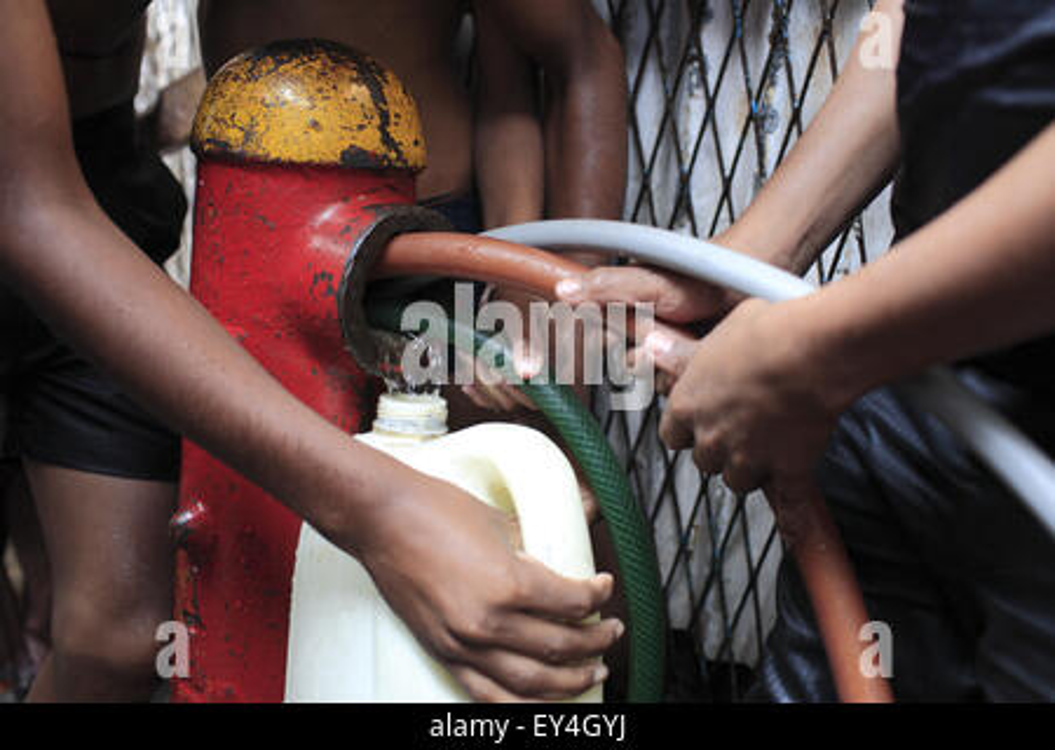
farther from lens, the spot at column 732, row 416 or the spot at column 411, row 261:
The spot at column 411, row 261
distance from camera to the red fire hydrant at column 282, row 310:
110 centimetres
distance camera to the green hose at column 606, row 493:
102 centimetres
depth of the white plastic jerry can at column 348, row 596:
105 centimetres
